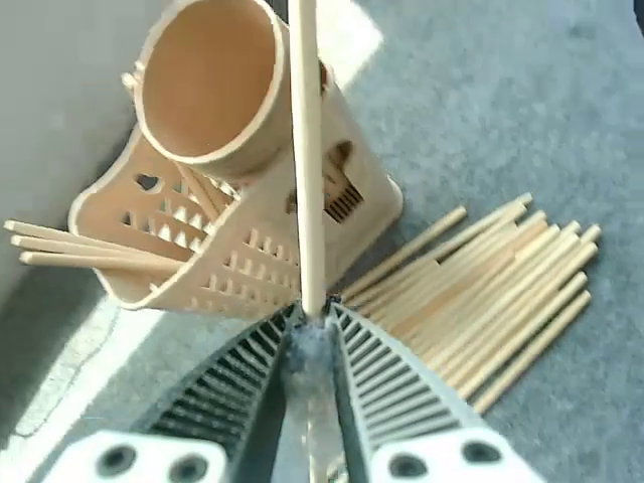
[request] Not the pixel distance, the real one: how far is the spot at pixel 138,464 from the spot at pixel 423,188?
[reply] about 294 mm
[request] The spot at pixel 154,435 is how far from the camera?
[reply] about 81 mm
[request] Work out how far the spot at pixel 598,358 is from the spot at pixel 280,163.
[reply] about 223 mm
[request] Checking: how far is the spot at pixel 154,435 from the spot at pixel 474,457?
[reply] about 56 mm
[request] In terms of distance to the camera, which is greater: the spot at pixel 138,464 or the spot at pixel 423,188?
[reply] the spot at pixel 423,188
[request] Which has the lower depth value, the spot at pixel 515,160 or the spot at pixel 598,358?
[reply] the spot at pixel 598,358
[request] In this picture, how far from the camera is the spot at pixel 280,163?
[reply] about 199 mm
